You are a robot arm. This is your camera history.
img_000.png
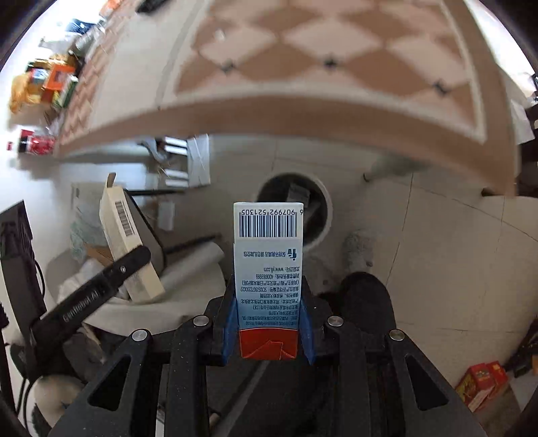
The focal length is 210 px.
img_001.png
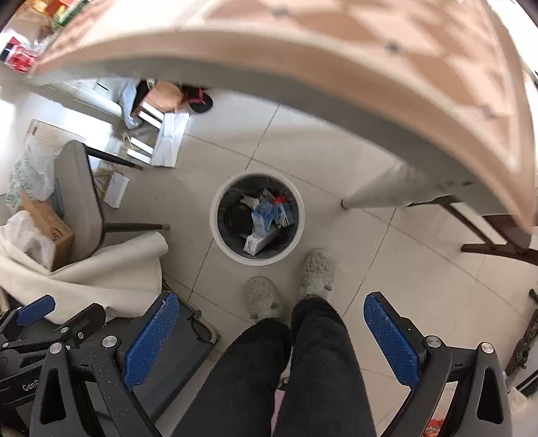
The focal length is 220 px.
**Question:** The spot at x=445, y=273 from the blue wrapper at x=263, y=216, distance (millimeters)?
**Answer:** 810 mm

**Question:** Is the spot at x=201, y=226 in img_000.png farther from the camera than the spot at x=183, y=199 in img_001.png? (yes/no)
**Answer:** yes

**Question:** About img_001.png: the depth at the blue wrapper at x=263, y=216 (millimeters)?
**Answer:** 616 mm

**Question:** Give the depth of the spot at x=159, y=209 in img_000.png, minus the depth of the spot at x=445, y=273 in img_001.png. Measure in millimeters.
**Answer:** 386 mm

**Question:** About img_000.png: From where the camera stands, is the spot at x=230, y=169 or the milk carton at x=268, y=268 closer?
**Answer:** the milk carton at x=268, y=268

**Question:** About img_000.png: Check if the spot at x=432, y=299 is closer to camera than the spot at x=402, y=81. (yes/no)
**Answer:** no

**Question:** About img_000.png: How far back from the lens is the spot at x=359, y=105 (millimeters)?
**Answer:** 109 mm

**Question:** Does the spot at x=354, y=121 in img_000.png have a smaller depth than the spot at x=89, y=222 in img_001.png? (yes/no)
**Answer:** yes

